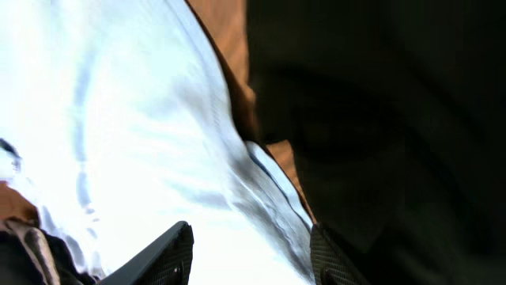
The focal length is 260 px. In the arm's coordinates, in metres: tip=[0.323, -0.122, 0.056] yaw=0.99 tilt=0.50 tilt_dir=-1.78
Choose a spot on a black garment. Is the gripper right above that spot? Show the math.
Black garment: pixel (380, 119)
Going straight down, the gripper lands at: (300, 152)
Error right in the image ≈ 0.032 m
Error up in the image ≈ 0.027 m
Image right, in the arm's axes = (cos(yaw), sin(yaw)) = (cos(0.99), sin(0.99)) = (0.549, 0.836)
Image up, in the arm's axes = (-sin(yaw), cos(yaw)) = (-0.836, 0.549)
Move = error right * image right + error up * image up = 0.032 * (0.549, 0.836) + 0.027 * (-0.836, 0.549) = (-0.005, 0.042) m
New position = tip + move = (0.323, -0.122) + (-0.005, 0.042) = (0.318, -0.080) m
Length of the move = sqrt((-0.005)^2 + 0.042^2) = 0.042 m
Lined up (within 0.02 m)? 0.042 >= 0.02, so no
